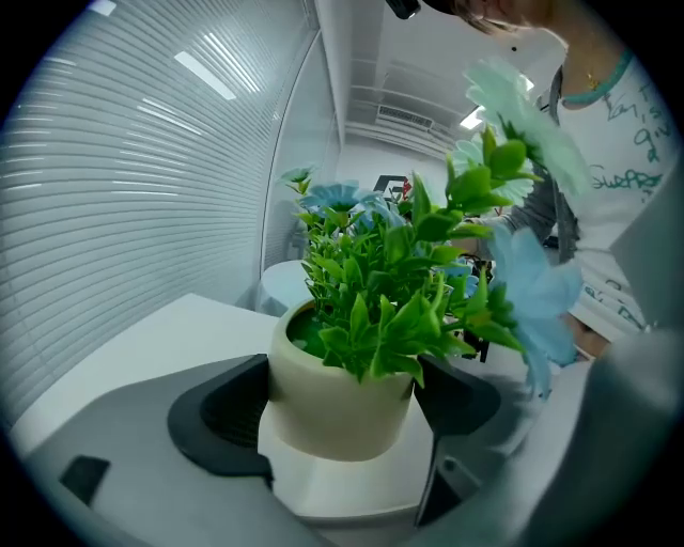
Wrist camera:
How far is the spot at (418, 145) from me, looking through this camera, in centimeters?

225.6 centimeters

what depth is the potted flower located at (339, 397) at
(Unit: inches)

2.8 inches

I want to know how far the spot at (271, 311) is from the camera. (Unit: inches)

21.9 inches

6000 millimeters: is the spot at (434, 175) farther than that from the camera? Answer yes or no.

no

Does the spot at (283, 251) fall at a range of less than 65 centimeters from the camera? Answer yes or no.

no

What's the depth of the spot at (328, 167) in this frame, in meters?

1.963 meters

